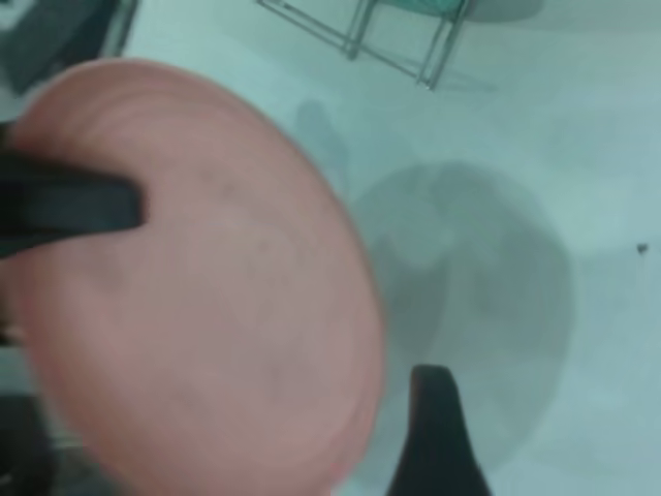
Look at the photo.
### Which has the lower depth value, the spot at (413, 42) or the surface at (494, 392)?
The surface at (494, 392).

### Depth estimate for the surface at (605, 89), please.
283 millimeters.

### The surface at (510, 385): less than 580 millimeters from camera?
Yes.

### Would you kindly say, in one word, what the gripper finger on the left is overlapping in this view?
Plate

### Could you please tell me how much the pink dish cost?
Can't tell from the photo

### Please compute the straight-line distance between the surface at (510, 385) and the spot at (413, 42).
210 millimeters.

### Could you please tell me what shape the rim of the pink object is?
Round, seen at an angle

